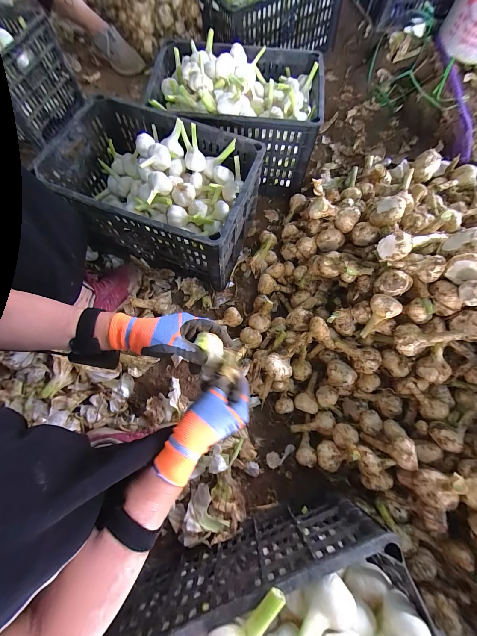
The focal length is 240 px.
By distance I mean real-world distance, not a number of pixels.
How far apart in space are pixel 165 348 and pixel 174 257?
12.83 inches

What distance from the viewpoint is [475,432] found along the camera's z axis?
0.454m

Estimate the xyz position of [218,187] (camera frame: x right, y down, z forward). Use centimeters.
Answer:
(-4.8, -31.0, 56.9)

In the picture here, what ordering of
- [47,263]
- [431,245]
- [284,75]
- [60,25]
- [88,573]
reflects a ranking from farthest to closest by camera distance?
[60,25], [284,75], [431,245], [47,263], [88,573]

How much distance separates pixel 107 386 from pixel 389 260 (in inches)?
27.01

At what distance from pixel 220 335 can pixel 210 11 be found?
115.7 cm

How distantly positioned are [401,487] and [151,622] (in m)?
0.462

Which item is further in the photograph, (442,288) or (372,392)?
(372,392)

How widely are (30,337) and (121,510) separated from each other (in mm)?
243

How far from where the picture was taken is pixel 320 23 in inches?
33.36

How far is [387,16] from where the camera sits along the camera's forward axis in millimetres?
767

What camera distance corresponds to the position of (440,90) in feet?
2.373

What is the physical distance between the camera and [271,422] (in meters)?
0.561

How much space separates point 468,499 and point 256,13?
1313 millimetres

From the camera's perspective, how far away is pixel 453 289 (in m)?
0.451

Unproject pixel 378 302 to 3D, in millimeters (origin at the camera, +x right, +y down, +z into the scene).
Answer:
(288, -31, 490)

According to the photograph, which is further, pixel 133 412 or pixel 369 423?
pixel 133 412

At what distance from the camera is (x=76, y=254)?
1.568 ft

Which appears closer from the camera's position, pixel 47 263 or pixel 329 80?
pixel 47 263

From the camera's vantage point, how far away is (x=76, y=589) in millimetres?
223

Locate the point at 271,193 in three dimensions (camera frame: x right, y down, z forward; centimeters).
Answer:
(10.7, -40.8, 78.1)

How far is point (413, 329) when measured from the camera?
47.2cm

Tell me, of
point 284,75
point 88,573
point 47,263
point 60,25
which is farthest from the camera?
point 60,25
